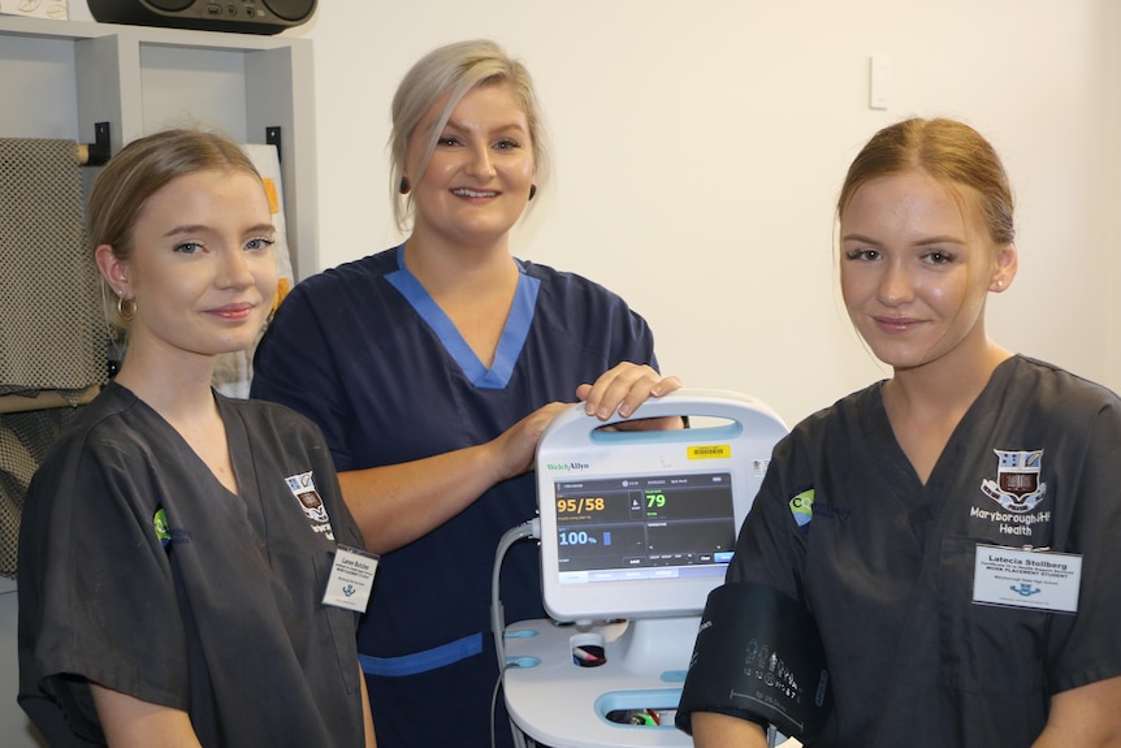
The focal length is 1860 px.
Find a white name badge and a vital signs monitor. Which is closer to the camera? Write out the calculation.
White name badge: pixel (1026, 578), depth: about 163.1 cm
Vital signs monitor: pixel (646, 505), depth: about 181.6 cm
Comparison: 163.1 < 181.6
Answer: white name badge
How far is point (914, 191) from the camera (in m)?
1.711
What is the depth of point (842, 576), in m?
1.705
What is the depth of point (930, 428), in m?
1.758
